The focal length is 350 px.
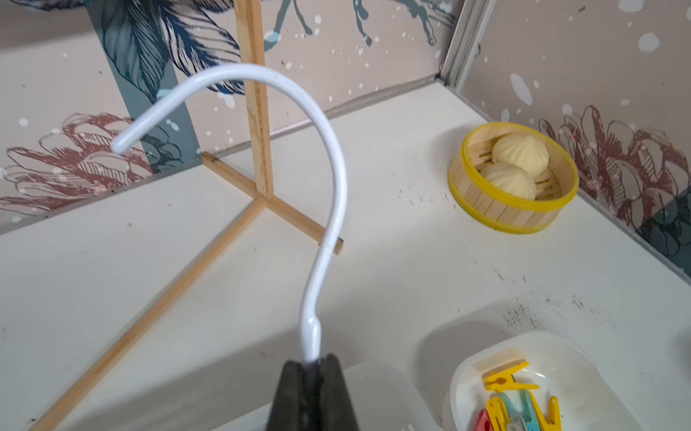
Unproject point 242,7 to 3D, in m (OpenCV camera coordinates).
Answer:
(-0.093, -0.176, 0.289)

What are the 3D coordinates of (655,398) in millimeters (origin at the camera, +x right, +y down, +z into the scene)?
(332, 184, 449)

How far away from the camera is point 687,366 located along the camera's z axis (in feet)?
1.56

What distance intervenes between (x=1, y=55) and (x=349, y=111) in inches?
20.99

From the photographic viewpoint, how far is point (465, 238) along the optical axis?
0.54 metres

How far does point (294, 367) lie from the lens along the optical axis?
91 millimetres

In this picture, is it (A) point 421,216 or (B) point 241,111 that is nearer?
(A) point 421,216

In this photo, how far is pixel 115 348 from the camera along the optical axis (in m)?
0.38

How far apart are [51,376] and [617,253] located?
0.74 m

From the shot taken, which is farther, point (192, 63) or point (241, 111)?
point (241, 111)

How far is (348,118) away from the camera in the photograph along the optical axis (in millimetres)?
667

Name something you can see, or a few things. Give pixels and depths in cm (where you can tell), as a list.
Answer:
- clothespins (516, 424): 39.3 cm
- yellow steamer (504, 224): 54.2 cm
- white hanger (339, 178)

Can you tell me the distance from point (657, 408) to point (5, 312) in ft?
2.48

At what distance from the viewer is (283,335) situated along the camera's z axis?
42.6cm

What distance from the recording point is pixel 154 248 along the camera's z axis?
1.524 ft

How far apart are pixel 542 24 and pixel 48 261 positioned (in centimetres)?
84.9

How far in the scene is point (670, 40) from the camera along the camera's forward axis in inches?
19.85

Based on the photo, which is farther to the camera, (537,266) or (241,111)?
(241,111)
